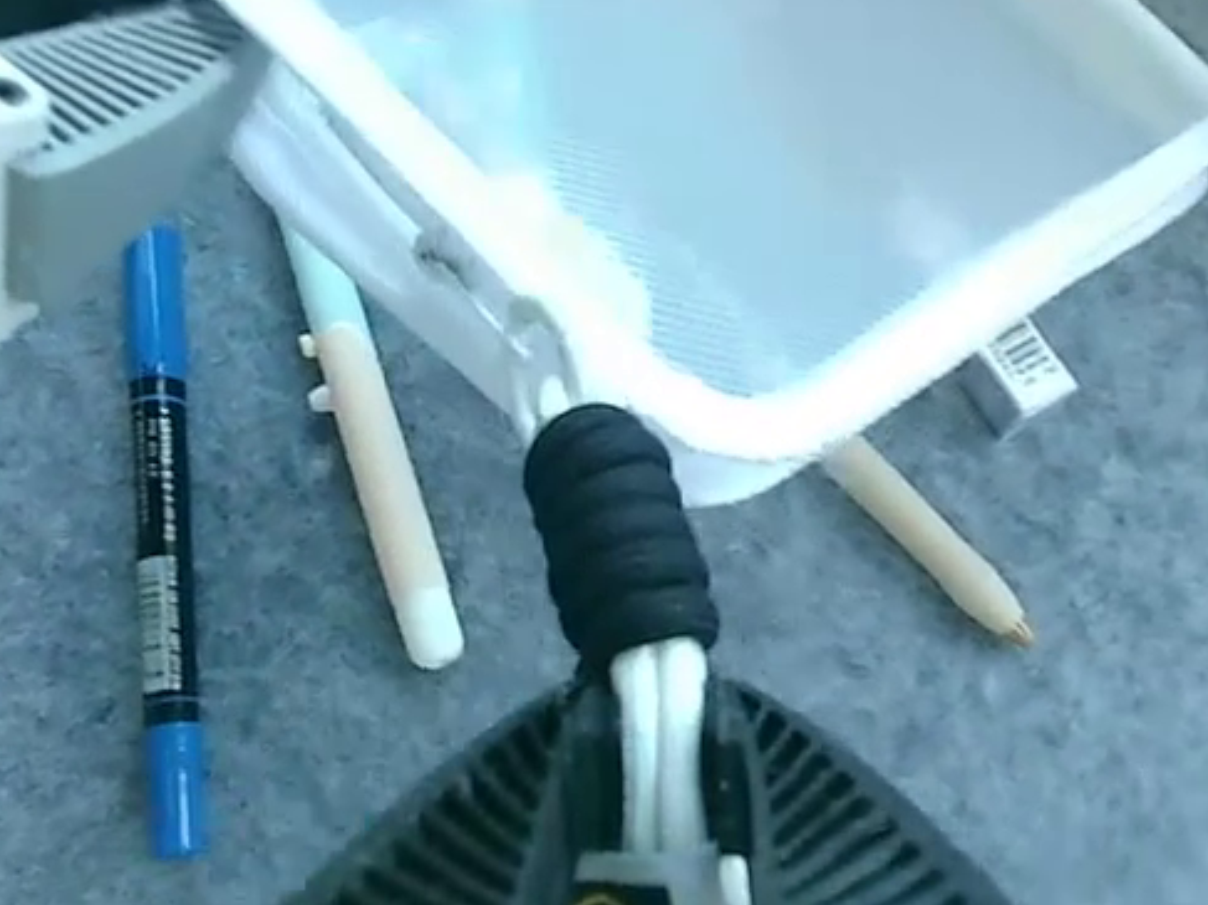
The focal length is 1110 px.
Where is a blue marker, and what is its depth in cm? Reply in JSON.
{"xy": [159, 546], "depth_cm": 22.8}
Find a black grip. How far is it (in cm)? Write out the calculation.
Pixel: (618, 541)
Edge pixels: (581, 406), (645, 643)
Size in the image = sqrt((645 - 581)^2 + (643 - 406)^2) = 245 px
Actual size ≈ 3.0 cm
Depth = focal length * actual size / size in the image = 1110 * 3.0 / 245 = 13.6 cm
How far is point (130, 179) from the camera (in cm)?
14.3
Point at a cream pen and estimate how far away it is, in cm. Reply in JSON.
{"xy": [380, 472], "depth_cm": 23.8}
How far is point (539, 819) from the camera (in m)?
0.103
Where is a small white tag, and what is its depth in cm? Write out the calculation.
Pixel: (1010, 365)
Edge pixels: (975, 404), (1054, 352)
Size in the image = sqrt((1054 - 975)^2 + (404 - 352)^2) = 95 px
Actual size ≈ 2.1 cm
Depth = focal length * actual size / size in the image = 1110 * 2.1 / 95 = 24.5 cm
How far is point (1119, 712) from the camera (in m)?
0.242
